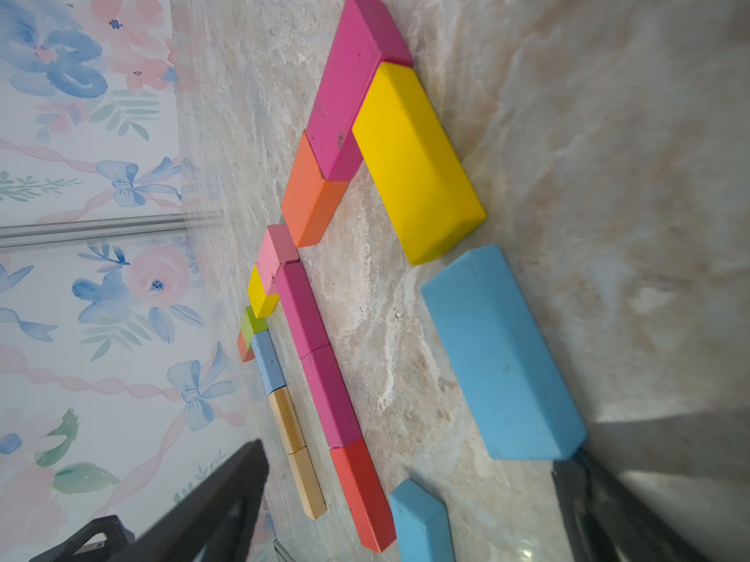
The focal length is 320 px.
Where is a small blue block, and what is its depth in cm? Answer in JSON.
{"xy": [268, 364], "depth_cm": 33.1}
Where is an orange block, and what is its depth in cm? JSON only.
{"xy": [312, 197], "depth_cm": 16.5}
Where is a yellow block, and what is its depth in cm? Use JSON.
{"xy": [431, 202], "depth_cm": 10.2}
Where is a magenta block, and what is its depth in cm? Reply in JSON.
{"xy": [368, 41], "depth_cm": 10.9}
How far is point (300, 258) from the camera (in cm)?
23.3
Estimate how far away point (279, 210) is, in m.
0.248
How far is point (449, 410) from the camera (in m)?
0.136
